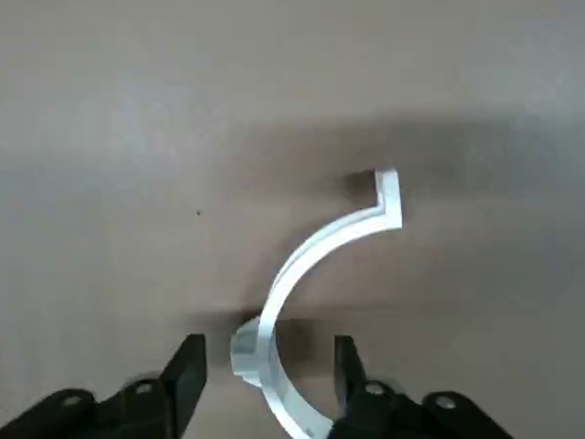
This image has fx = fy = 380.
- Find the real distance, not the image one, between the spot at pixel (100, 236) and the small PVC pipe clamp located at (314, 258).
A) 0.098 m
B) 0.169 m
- A
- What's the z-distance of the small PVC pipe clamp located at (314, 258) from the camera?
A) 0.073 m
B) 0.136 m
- B
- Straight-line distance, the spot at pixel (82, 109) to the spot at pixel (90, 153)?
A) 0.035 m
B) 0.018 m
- B
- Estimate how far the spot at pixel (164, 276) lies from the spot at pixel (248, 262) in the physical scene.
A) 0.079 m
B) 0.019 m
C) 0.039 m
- C
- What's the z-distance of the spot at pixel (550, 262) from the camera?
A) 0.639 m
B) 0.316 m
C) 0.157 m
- C
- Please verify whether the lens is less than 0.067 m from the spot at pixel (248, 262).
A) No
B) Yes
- A
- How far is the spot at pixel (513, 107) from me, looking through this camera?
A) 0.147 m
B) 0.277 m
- A
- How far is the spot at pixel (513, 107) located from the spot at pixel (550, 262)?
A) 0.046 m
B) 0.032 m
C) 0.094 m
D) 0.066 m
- D
